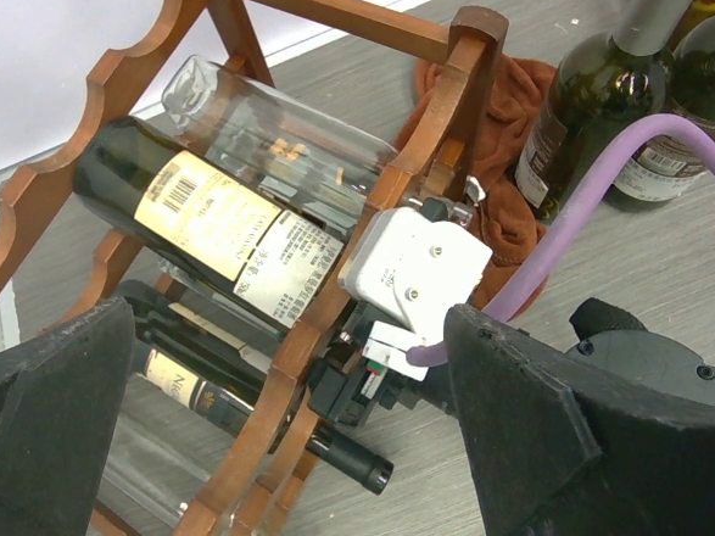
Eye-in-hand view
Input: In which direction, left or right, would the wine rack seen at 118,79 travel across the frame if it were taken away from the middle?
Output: left
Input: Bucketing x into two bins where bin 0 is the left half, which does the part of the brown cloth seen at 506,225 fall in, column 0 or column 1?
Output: column 1
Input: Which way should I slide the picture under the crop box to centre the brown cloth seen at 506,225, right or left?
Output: left
